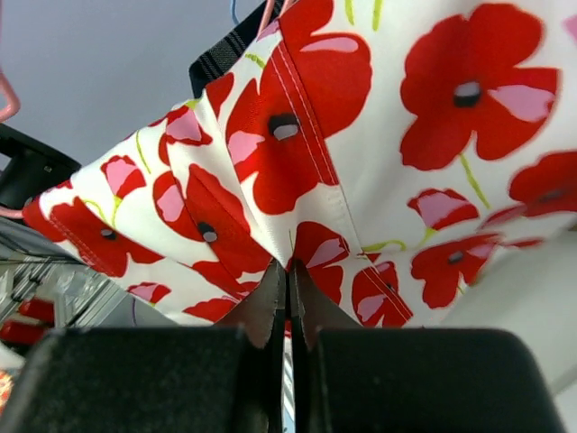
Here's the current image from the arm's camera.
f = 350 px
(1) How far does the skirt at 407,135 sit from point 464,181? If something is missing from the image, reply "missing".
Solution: 3.7 cm.
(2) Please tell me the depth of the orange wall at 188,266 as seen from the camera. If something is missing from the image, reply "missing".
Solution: missing
